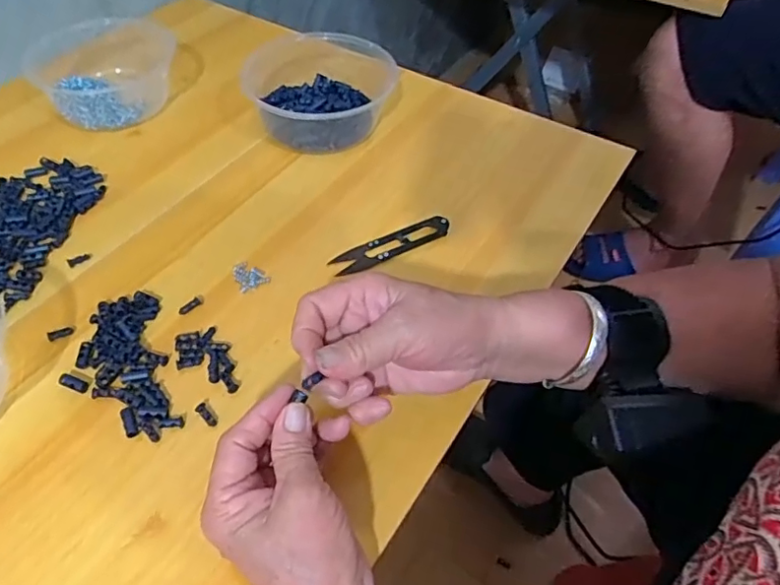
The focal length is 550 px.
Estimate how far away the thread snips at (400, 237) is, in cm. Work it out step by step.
Endpoints: (330, 265), (447, 218)
Actual size ≈ 10.0 cm
Size in pixels = √((447 - 330)² + (265 - 218)²) = 126 px
Depth = focal length · actual size / size in pixels = 550 · 10.0 / 126 = 43.7 cm
